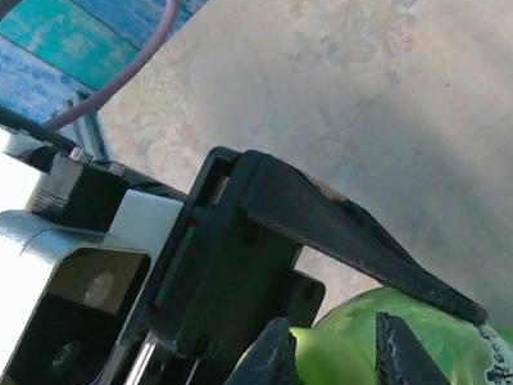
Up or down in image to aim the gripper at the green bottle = down
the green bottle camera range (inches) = 5.4
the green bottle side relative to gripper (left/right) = right
